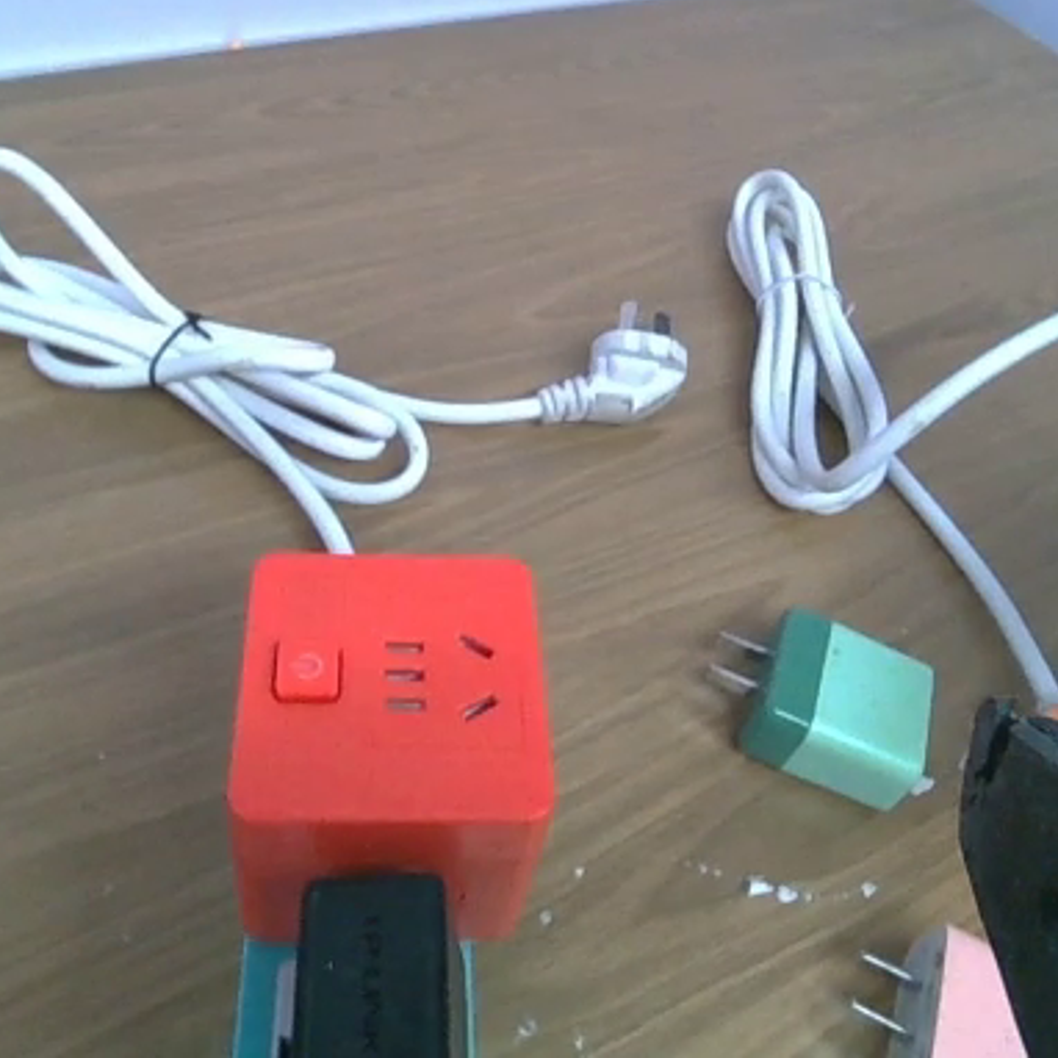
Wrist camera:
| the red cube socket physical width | 5.8 cm |
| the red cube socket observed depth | 20.1 cm |
